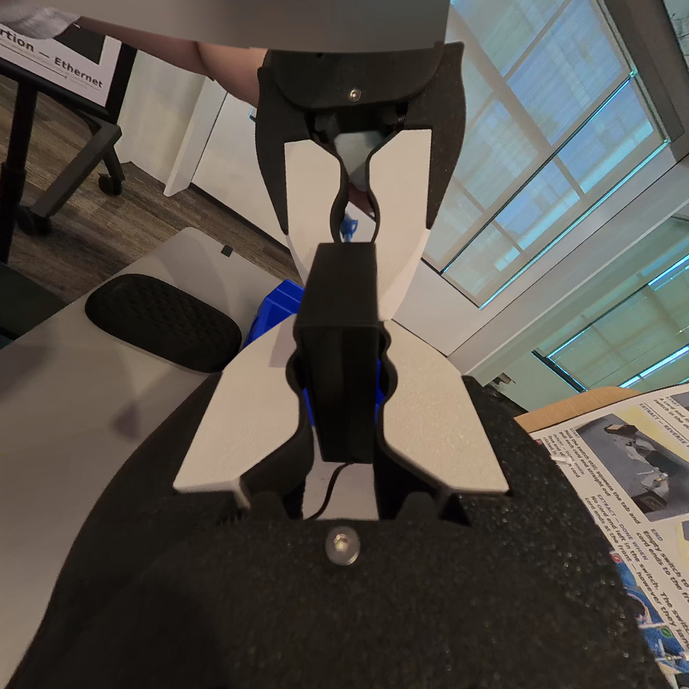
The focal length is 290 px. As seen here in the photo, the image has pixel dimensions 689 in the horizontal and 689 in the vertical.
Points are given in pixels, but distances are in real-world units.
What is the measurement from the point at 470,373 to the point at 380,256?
12.819 feet

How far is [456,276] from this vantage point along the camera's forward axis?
326.1cm

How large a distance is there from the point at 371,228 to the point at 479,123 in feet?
3.968

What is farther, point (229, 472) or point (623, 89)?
point (623, 89)

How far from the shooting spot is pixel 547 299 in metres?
3.046

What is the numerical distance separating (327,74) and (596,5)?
354.6cm

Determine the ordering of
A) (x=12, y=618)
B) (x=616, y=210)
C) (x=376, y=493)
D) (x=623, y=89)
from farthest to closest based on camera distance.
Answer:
(x=616, y=210) > (x=623, y=89) > (x=376, y=493) > (x=12, y=618)

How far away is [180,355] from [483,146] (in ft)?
10.331

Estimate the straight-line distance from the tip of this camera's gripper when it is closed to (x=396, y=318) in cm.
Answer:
336.3

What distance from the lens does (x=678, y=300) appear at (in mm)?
3611

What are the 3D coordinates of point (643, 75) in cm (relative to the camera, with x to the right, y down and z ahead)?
(234.0, -210.9, 226.4)

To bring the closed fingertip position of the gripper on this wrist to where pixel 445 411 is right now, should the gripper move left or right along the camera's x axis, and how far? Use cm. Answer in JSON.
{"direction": "right", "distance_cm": 2.8}

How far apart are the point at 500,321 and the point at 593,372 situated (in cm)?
215.1

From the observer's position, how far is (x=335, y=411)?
10.1cm

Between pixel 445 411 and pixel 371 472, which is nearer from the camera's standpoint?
pixel 445 411

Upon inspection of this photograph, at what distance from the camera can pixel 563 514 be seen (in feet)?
0.188

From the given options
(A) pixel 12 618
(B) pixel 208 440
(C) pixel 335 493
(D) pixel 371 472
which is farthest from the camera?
(D) pixel 371 472

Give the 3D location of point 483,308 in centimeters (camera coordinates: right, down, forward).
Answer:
(166.2, -42.6, 344.6)

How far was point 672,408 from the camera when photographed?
374 mm

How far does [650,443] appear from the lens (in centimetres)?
36.1

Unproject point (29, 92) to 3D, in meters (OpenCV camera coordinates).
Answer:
(-0.588, -0.470, 0.539)

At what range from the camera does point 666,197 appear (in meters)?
2.572

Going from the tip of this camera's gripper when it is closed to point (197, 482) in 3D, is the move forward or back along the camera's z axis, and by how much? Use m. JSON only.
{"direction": "back", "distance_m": 0.081}

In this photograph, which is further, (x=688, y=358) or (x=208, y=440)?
(x=688, y=358)

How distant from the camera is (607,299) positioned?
3.557m

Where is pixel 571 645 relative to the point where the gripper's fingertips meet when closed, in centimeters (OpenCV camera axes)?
(3.1, 5.1, -10.3)

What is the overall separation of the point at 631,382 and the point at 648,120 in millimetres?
3679
